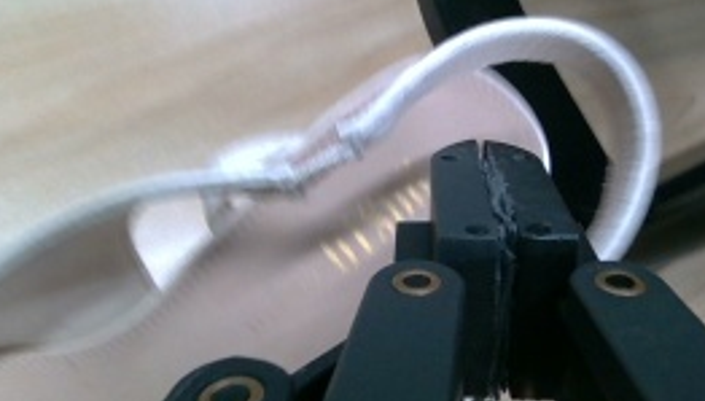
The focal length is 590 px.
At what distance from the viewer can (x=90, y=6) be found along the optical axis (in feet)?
0.646

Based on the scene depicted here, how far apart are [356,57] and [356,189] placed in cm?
6.3

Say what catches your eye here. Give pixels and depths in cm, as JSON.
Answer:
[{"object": "insole", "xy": [297, 275], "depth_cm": 17.3}]

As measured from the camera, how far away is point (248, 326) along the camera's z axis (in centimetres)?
17.1

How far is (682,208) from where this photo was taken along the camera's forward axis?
0.647ft

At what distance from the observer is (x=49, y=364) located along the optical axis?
0.160 metres

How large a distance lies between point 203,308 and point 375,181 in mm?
60

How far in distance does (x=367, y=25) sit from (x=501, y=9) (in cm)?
5.4

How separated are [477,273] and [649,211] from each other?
0.154 metres

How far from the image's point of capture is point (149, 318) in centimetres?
16.7

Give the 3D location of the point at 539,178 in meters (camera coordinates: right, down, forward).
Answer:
(0.033, -0.004, 0.101)

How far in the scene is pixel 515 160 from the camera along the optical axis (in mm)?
113

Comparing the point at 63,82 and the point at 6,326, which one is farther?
the point at 63,82

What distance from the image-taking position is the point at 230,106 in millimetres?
196

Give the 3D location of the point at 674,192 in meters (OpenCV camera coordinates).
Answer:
(0.120, -0.003, 0.205)

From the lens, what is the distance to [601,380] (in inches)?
2.53

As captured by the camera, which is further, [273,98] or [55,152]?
[273,98]

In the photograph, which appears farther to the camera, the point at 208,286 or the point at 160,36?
the point at 160,36
